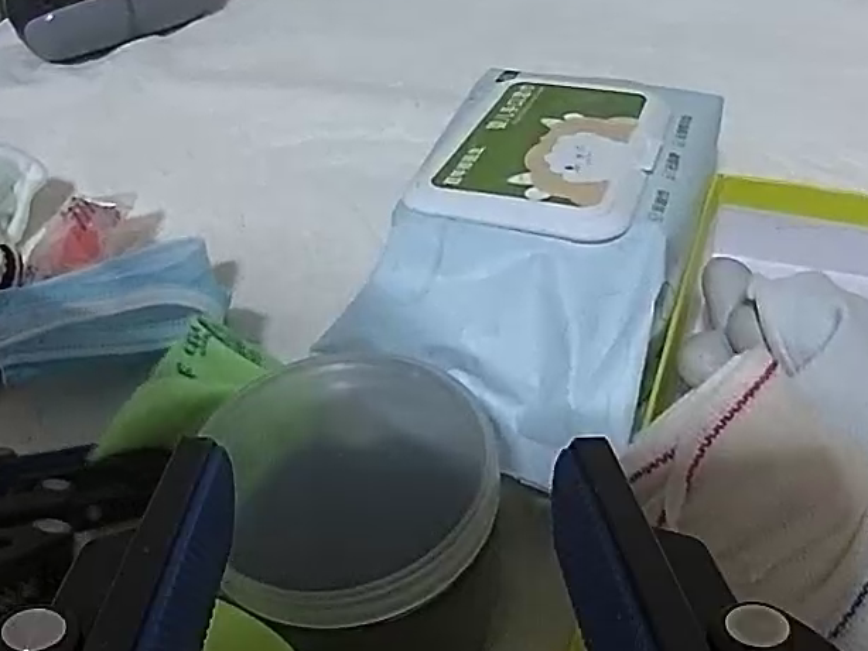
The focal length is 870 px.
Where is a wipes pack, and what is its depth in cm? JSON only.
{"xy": [535, 247], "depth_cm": 22.0}
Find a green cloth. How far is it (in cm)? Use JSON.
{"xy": [214, 363], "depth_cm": 24.2}
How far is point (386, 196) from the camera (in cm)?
36.2
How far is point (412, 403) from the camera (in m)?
0.20
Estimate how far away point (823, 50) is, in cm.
40.8
